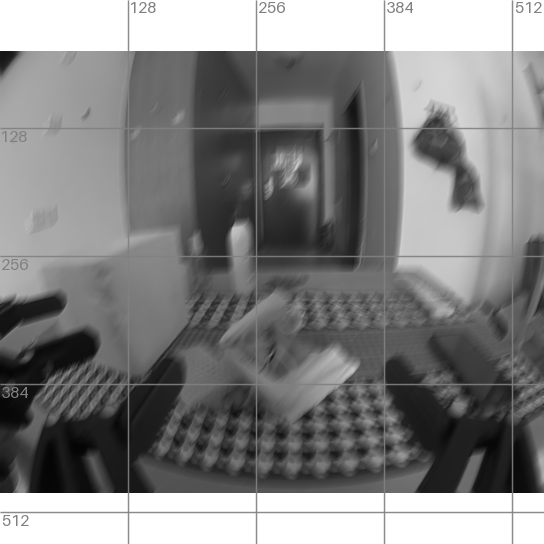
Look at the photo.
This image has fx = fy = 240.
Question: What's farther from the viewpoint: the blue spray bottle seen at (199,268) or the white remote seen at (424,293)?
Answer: the blue spray bottle

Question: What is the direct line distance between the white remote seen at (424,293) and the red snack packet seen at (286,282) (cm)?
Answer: around 28.5 cm

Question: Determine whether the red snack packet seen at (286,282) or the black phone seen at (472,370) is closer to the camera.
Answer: the black phone

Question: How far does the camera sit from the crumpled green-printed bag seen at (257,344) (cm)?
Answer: around 24.9 cm

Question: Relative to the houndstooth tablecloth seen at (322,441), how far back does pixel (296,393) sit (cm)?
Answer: around 4.9 cm

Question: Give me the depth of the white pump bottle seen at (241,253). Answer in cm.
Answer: around 46.0 cm

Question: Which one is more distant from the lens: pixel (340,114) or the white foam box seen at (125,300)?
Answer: pixel (340,114)

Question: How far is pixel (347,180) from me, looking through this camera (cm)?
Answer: around 255.2 cm

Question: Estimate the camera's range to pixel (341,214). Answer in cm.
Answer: around 301.7 cm

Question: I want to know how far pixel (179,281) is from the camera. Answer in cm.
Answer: around 35.9 cm

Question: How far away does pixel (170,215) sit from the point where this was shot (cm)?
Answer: around 148.1 cm

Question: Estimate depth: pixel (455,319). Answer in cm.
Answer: around 34.4 cm

